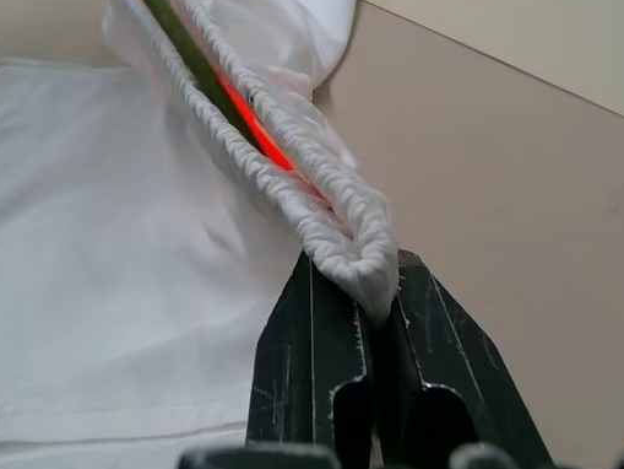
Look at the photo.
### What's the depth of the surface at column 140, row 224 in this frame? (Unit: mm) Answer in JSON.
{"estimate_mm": 246}

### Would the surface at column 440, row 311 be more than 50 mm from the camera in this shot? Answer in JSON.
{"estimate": true}

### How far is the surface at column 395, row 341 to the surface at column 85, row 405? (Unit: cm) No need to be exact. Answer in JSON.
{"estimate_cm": 16}

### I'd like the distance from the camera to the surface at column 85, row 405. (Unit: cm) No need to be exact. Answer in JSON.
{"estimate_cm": 18}

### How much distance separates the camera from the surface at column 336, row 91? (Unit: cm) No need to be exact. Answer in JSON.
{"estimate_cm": 30}

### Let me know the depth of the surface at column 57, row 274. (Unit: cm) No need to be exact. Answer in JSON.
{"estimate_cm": 23}

